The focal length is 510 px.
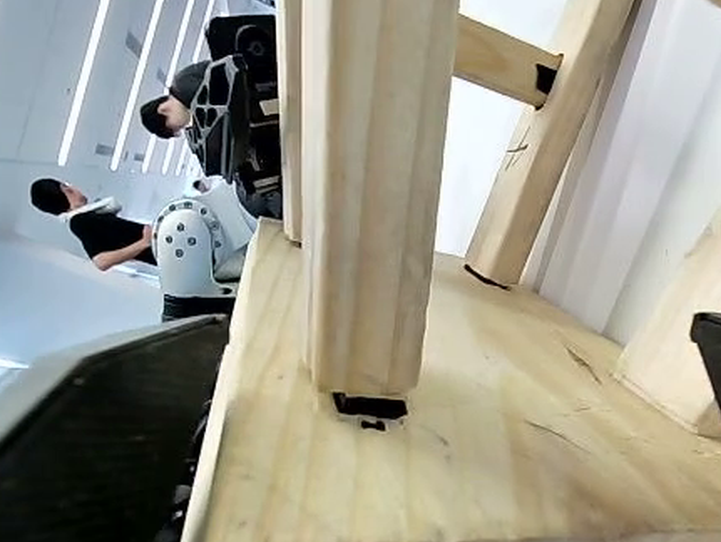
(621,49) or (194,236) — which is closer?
(621,49)

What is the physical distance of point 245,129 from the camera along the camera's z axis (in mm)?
275

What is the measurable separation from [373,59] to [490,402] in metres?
0.075

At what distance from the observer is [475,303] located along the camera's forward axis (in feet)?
0.657

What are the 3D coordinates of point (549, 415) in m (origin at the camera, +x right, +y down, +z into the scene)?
(0.044, 0.034, 0.111)

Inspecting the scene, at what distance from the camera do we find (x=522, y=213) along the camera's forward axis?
222mm

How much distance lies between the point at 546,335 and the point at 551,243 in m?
0.081

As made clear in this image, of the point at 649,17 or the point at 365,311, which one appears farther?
the point at 649,17

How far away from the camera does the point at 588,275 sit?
0.678 ft

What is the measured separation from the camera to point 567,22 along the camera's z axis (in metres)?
0.221

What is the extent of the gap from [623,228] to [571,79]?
68 millimetres

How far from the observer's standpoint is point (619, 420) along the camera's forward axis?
0.114m

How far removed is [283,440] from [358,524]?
0.021 m

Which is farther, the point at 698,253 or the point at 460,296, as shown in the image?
the point at 460,296

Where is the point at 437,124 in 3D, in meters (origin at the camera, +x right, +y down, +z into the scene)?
(0.013, -0.024, 0.084)

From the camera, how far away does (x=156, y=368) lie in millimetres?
81

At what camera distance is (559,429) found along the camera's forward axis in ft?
0.345

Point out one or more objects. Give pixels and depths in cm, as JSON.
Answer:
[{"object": "crossbar", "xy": [506, 56], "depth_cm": 21.0}]
